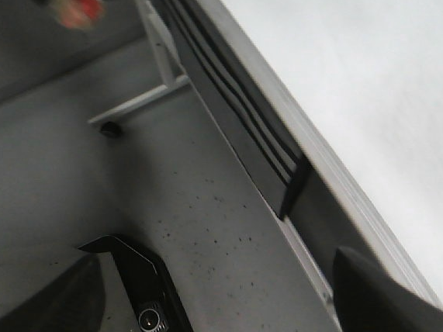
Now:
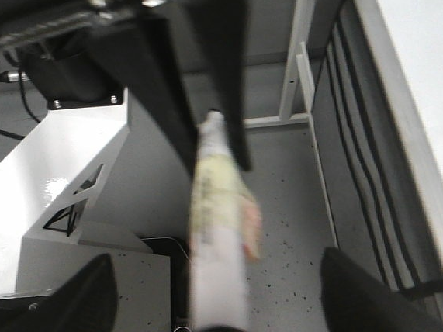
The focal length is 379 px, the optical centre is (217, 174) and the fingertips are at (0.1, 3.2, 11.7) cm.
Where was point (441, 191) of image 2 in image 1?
[259, 59]
